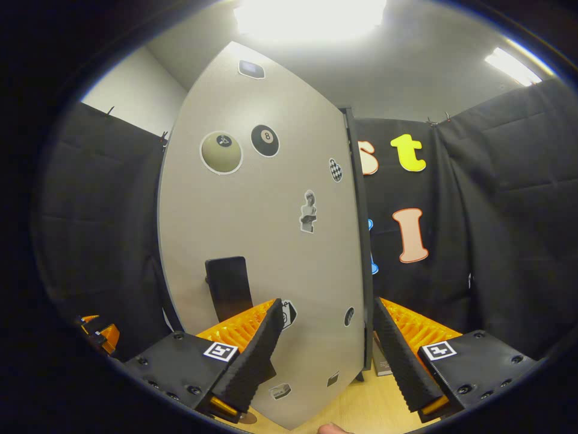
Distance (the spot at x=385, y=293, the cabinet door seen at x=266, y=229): 79 cm
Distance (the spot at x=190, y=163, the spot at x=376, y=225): 81 cm
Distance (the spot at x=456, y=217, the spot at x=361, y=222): 72 cm
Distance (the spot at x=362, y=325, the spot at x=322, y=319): 16 cm
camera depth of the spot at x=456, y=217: 66 cm
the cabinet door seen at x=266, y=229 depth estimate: 20 cm
